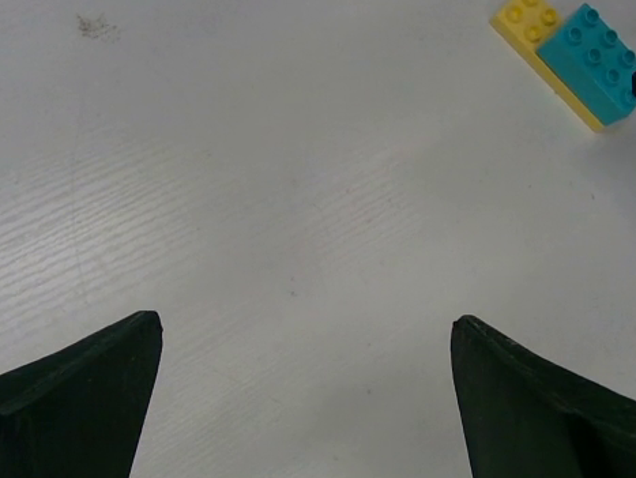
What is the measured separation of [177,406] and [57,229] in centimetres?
10.8

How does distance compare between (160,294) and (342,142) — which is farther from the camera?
(342,142)

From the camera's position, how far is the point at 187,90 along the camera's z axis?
29.0 cm

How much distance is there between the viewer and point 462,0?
32.7cm

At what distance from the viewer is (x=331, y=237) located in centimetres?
29.4

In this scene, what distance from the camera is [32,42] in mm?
279

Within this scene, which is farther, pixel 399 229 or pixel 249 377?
pixel 399 229

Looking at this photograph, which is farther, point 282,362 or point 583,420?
point 282,362

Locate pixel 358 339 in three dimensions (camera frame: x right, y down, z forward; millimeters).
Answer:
(22, 55, 289)

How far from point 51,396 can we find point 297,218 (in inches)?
8.20

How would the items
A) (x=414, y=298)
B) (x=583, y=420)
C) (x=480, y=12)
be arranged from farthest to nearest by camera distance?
(x=480, y=12) → (x=414, y=298) → (x=583, y=420)

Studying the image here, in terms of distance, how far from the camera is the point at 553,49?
0.309 metres

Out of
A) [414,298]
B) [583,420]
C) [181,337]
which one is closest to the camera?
[583,420]

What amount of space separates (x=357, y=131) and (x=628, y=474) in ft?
0.853

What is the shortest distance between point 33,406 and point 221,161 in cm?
21.6

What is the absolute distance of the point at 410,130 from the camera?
0.310m

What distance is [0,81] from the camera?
0.900 ft

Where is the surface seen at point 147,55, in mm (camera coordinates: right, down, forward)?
(-91, -98, 289)

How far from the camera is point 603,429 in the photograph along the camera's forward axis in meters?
0.069

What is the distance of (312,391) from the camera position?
0.923 ft

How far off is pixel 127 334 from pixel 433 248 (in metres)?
0.210

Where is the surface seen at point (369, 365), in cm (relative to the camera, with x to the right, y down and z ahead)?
(2.8, 6.9, 28.9)
